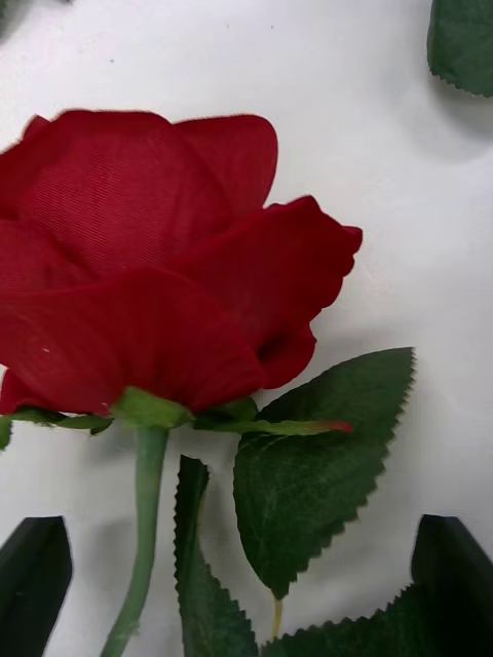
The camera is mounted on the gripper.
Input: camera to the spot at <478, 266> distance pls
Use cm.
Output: 12.9 cm.
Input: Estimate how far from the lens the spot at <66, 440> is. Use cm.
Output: 12.3 cm.
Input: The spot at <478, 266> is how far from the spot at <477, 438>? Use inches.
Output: 2.1 in.
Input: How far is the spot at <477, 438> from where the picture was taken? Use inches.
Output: 4.7 in.
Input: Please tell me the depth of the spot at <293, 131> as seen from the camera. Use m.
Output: 0.141 m.
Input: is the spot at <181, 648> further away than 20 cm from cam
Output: No.
